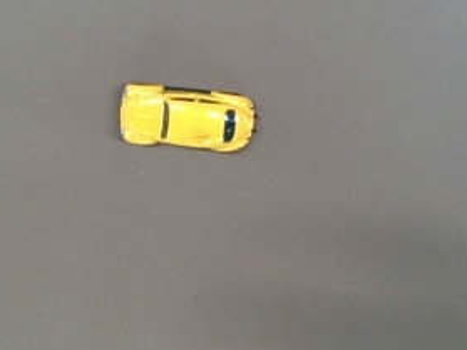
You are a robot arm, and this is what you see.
- Could you tell me the width of the yellow beetle car at [159, 114], in centimeters?
- 4.4 centimetres
- The yellow beetle car at [159, 114] — how long is it, in centimeters?
- 10.3 centimetres
- What's the camera's distance to the yellow beetle car at [159, 114], in centimeters?
- 49.5 centimetres
